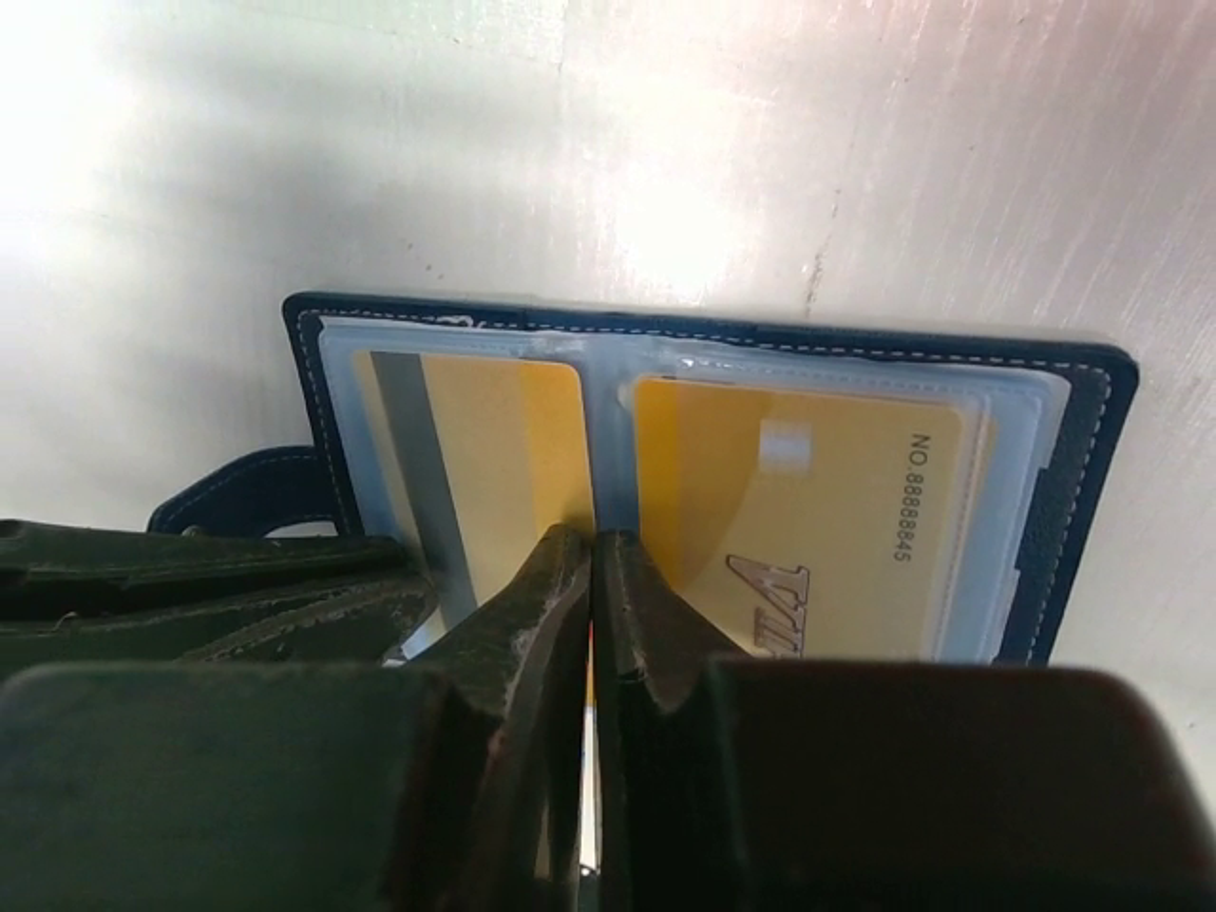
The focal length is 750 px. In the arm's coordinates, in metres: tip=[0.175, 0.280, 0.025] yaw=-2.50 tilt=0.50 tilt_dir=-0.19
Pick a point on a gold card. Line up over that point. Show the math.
Gold card: pixel (804, 513)
Going straight down, the gripper lands at: (612, 510)
Offset right in the picture ≈ 0.039 m
Offset up in the picture ≈ 0.014 m
Picture right, in the arm's axes = (cos(yaw), sin(yaw)) = (cos(-2.50), sin(-2.50)) = (-0.801, -0.598)
Picture up, in the arm's axes = (-sin(yaw), cos(yaw)) = (0.598, -0.801)
Move = offset right · picture right + offset up · picture up = 0.039 · (-0.801, -0.598) + 0.014 · (0.598, -0.801) = (-0.023, -0.035) m
New position = tip + move = (0.175, 0.280) + (-0.023, -0.035) = (0.152, 0.245) m
Length of the move = √((-0.023)² + (-0.035)²) = 0.042 m
Lined up to begin with (within 0.02 m)? 0.042 ≥ 0.02, so no
